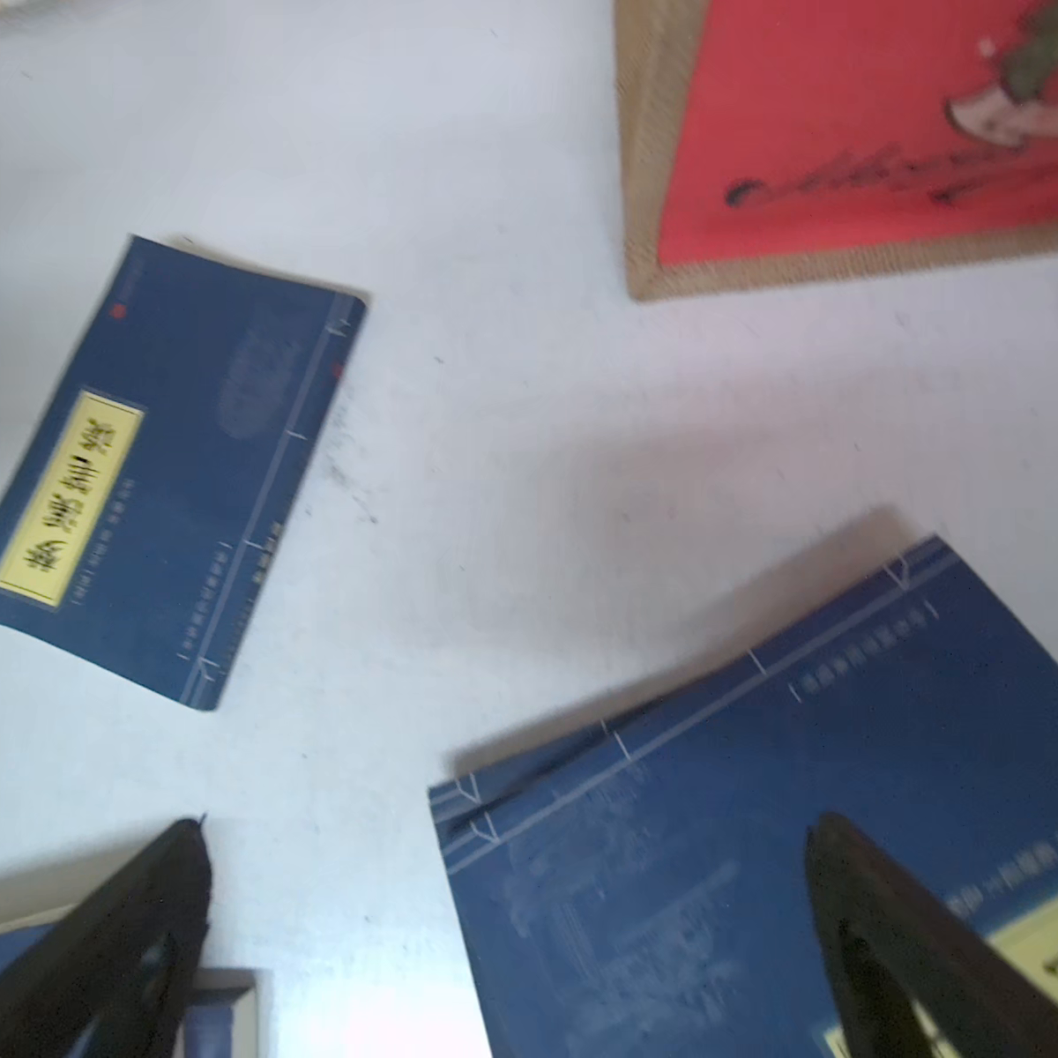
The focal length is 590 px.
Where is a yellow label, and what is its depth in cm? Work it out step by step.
Position in the image: (71, 494)
Opposite edges: (38, 484), (100, 514)
Span in the image = √((100 - 38)² + (514 - 484)²) = 69 px
True span ≈ 3.5 cm
Distance = focal length × true span / span in the image = 590 × 3.5 / 69 = 29.9 cm
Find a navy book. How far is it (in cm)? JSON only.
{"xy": [900, 714], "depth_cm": 17.4}
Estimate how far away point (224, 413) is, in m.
0.287
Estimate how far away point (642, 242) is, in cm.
22.6
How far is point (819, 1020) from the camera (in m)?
0.163
